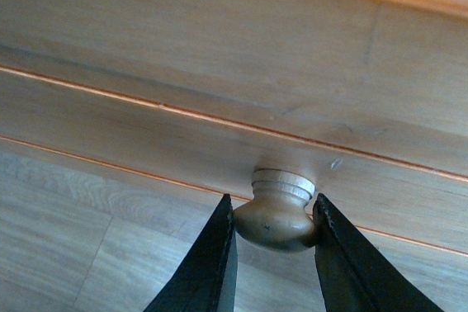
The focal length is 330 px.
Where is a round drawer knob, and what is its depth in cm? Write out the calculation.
Location: (276, 210)
Edges: (278, 169), (278, 251)
Size in pixels = 251 - 169 = 82 px
Actual size ≈ 2.1 cm
Distance = focal length × actual size / size in pixels = 330 × 2.1 / 82 = 8.5 cm
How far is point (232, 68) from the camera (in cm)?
6.1
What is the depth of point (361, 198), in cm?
9.6
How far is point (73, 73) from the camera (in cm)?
6.8
